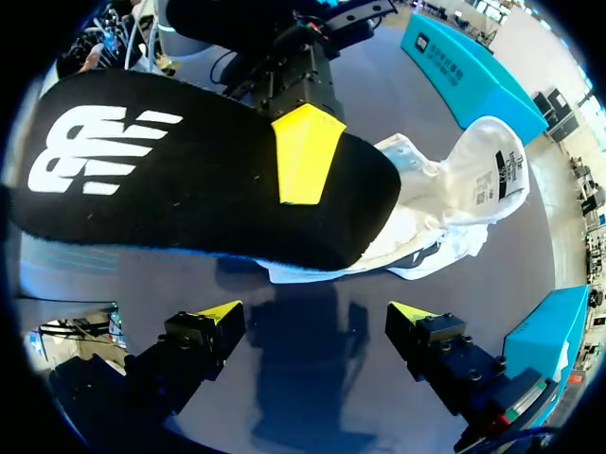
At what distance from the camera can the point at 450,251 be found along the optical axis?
6.82 inches

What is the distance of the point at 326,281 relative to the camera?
211 mm

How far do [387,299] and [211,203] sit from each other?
209 millimetres

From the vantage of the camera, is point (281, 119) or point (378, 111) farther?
point (378, 111)

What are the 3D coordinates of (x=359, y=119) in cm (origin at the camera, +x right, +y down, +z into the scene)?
(6.5, -17.2, 26.3)

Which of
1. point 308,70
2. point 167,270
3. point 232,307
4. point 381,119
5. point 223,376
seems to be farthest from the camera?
point 381,119

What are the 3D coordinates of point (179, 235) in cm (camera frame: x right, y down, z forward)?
(-4.2, 0.1, 5.0)

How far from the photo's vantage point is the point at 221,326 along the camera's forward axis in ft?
0.247

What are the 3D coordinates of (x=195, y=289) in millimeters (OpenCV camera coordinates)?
(-145, 69, 201)

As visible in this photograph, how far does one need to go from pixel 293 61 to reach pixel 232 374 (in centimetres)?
29.0

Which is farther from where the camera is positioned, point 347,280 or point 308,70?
point 347,280

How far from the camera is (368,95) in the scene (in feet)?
0.918

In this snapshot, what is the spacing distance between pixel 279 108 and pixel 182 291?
0.773 ft

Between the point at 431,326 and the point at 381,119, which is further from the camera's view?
the point at 381,119

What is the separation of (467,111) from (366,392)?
0.492 metres

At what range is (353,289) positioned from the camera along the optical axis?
0.689 feet

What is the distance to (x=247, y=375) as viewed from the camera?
0.595 ft

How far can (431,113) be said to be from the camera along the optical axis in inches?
11.05

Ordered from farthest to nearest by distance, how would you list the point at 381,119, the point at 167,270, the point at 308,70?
the point at 381,119 > the point at 167,270 > the point at 308,70

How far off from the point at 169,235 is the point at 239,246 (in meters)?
0.025

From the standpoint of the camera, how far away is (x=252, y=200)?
0.067 metres

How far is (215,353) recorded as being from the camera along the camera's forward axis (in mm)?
66

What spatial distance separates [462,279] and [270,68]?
0.307 meters
